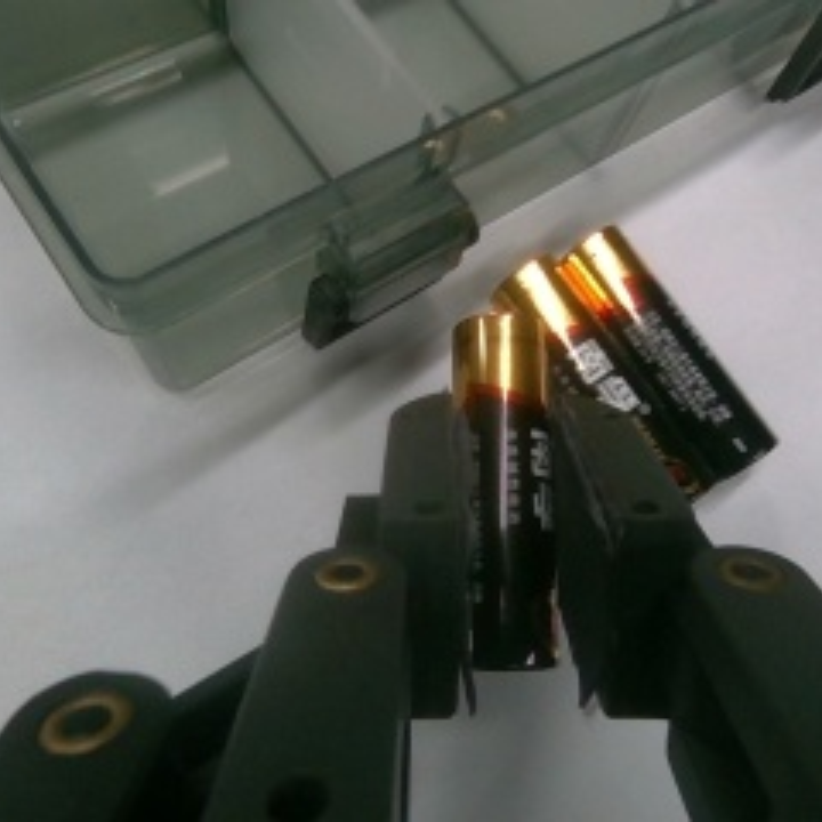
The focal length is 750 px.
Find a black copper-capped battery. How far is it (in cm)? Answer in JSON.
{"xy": [590, 368], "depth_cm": 13.1}
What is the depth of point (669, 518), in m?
0.073
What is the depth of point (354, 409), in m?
0.130
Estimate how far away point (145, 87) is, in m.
0.141
